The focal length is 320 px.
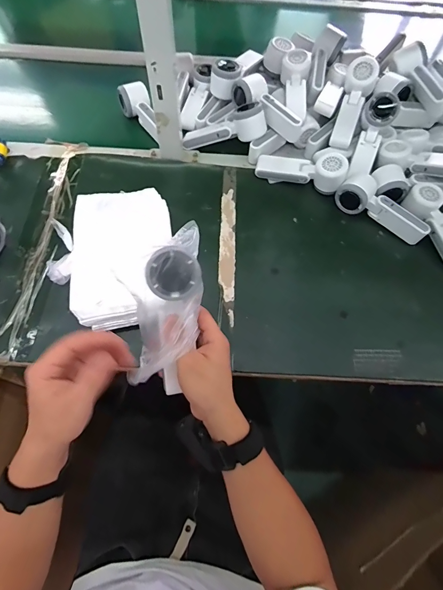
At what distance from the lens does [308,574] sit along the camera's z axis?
0.338 meters

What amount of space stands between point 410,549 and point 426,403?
32.40 inches

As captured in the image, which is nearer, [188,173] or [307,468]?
[188,173]

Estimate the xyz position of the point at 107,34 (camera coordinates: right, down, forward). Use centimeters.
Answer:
(-59.2, -135.3, 168.6)

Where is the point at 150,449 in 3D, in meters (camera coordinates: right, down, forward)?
(-0.126, 0.276, 0.578)

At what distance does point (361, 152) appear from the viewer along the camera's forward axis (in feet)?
2.007

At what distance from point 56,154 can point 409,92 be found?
701 millimetres

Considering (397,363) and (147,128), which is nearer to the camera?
(397,363)

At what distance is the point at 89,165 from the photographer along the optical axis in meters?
0.614

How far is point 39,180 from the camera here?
2.013ft

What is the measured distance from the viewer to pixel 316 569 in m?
0.340

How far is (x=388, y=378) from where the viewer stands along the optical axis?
1.595 feet

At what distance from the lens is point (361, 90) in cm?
62.7

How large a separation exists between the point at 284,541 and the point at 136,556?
9.68 inches

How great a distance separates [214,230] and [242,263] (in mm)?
84

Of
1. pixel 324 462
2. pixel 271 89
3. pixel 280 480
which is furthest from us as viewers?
pixel 324 462

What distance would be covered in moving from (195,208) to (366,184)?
1.022 feet

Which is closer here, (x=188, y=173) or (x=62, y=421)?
(x=62, y=421)

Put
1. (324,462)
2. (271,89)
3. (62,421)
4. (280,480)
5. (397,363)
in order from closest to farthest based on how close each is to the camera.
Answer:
(62,421) → (280,480) → (397,363) → (271,89) → (324,462)

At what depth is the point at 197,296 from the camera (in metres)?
0.353

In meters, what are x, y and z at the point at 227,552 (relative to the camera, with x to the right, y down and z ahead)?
(0.009, 0.383, 0.481)

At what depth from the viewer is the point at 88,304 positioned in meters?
0.464

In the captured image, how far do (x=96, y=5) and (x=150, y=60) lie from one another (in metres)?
1.616
